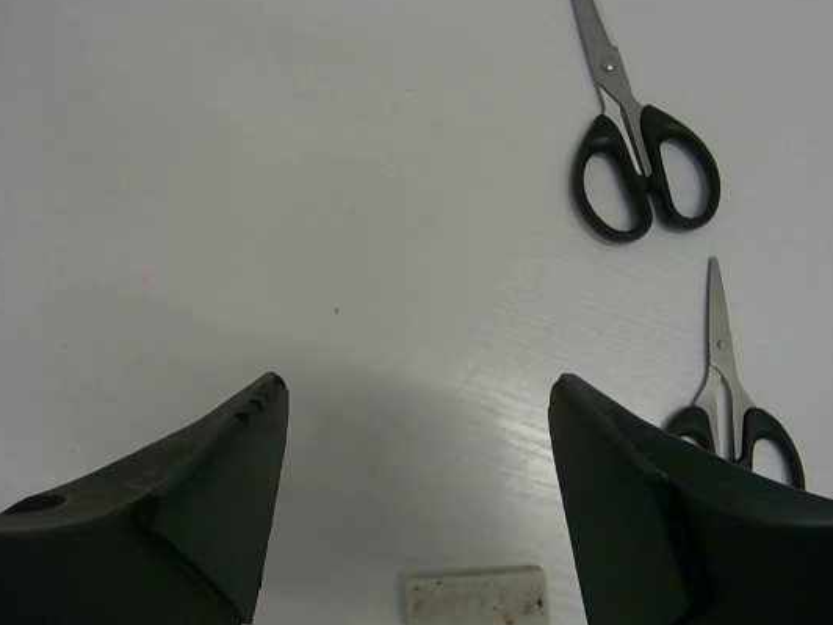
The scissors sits 0.18 meters from the gripper's fingertips.
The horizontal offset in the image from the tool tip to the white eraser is 0.02 meters right.
